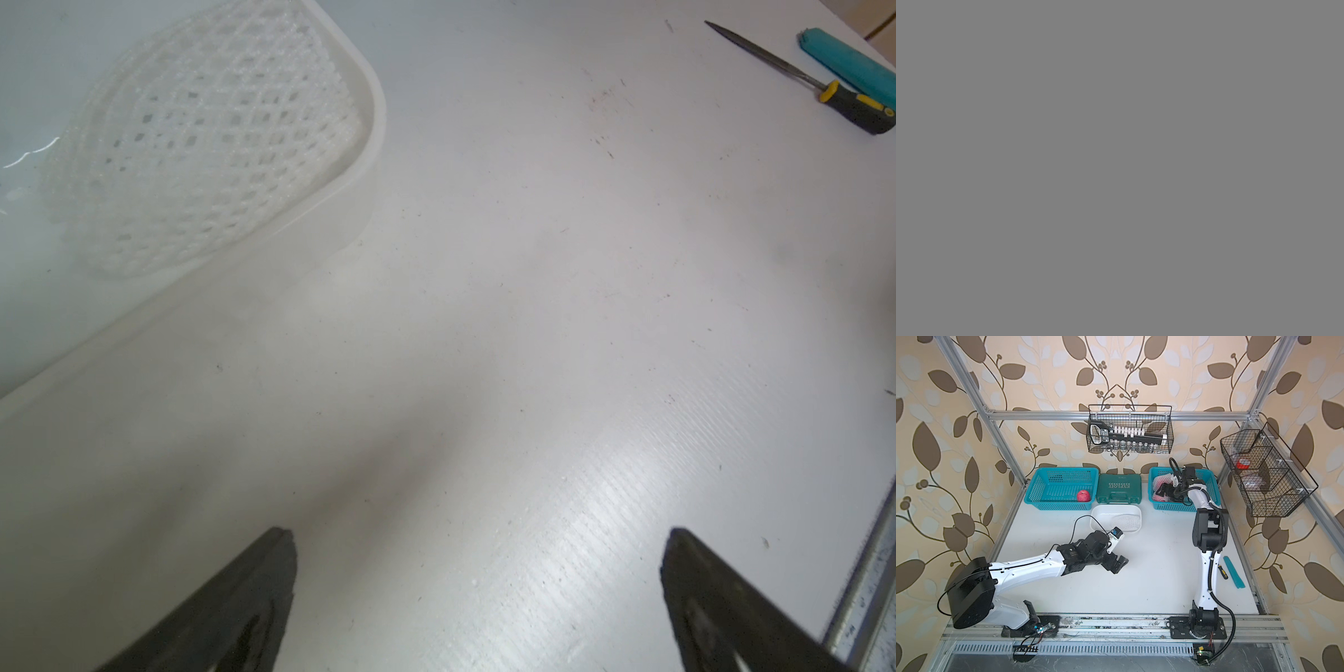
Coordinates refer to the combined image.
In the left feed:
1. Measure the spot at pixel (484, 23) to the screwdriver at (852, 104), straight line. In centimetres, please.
30.9 cm
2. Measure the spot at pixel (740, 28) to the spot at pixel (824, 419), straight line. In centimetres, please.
31.3 cm
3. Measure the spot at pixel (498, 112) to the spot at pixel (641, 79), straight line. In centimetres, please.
12.3 cm
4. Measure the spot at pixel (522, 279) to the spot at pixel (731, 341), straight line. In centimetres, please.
14.2 cm
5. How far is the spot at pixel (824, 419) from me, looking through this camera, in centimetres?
21.9 cm
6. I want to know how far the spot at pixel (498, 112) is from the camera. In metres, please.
0.257 m
